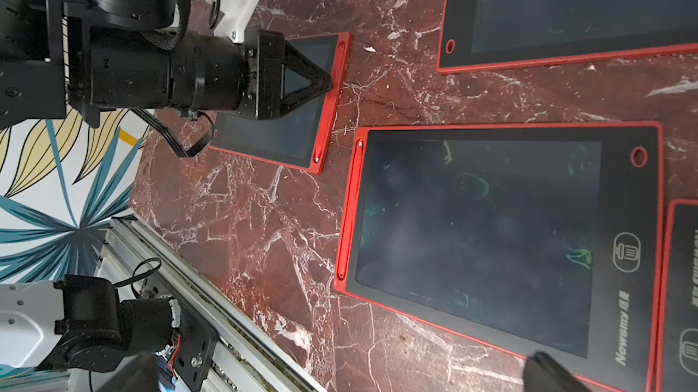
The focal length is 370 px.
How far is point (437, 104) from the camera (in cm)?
30.9
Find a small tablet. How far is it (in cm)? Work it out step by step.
Location: (501, 231)
Edge pixels: (340, 239), (657, 261)
Size in pixels = sqrt((657 - 340)^2 + (261 - 239)^2) = 318 px
Physical size: about 22.3 cm
Depth = focal length * physical size / size in pixels = 370 * 22.3 / 318 = 25.9 cm
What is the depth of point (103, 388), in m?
0.08
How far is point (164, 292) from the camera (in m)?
0.52
